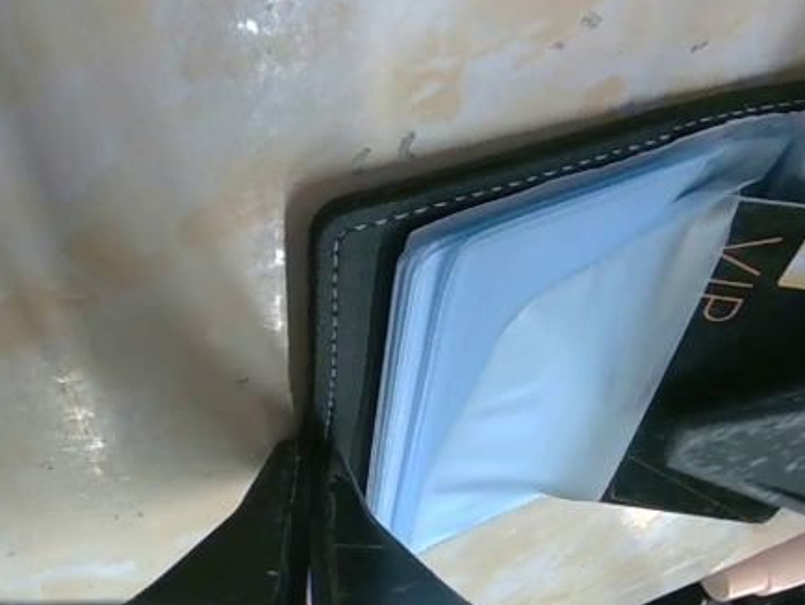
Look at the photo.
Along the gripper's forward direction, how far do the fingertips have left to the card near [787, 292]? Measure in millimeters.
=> around 22 mm
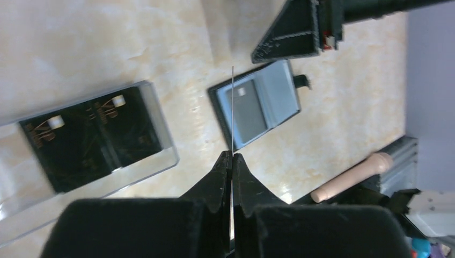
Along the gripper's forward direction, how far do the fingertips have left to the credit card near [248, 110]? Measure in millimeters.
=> around 167 mm
